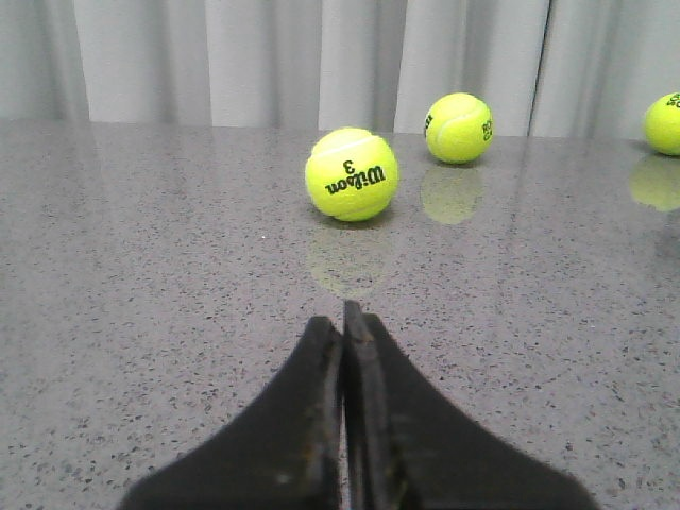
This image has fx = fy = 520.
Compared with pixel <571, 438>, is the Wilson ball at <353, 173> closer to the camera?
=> no
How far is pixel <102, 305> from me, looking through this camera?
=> 30.1 cm
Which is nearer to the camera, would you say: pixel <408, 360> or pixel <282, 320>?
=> pixel <408, 360>
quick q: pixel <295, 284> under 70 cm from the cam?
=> yes
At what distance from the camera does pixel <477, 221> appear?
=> 41.2 cm
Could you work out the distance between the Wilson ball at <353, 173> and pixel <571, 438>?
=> 22.0 cm
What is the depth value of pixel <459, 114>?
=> 51.3 cm
